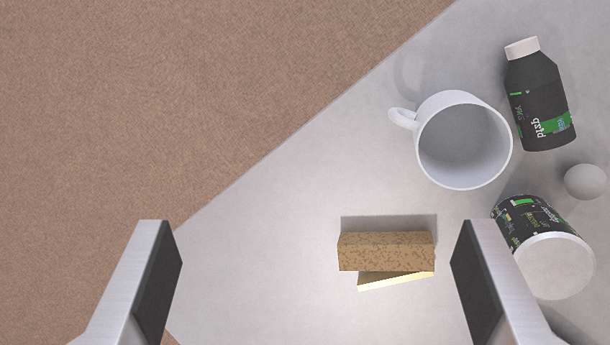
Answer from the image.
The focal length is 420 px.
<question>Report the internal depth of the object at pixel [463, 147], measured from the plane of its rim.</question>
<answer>around 4 in</answer>
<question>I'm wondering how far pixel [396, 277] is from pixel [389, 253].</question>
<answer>around 2 in</answer>
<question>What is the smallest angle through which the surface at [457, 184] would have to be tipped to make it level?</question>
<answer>around 89°</answer>
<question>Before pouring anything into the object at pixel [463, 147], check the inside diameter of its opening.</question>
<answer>around 3 in</answer>
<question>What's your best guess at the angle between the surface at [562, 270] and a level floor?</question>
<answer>around 0°</answer>
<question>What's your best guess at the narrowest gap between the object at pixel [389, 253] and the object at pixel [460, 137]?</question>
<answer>around 4 in</answer>
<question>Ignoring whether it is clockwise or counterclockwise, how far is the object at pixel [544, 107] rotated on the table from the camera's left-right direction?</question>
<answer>around 67°</answer>
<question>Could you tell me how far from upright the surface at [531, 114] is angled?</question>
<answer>around 59°</answer>
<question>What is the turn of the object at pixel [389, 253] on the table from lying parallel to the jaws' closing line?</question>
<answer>around 6°</answer>
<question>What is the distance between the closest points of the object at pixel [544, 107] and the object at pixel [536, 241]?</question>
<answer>around 2 in</answer>
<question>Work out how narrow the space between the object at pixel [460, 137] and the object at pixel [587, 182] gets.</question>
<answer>around 3 in</answer>
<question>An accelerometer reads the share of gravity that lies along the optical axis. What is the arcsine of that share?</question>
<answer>around 69°</answer>
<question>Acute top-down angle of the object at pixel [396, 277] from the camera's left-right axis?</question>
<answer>around 21°</answer>
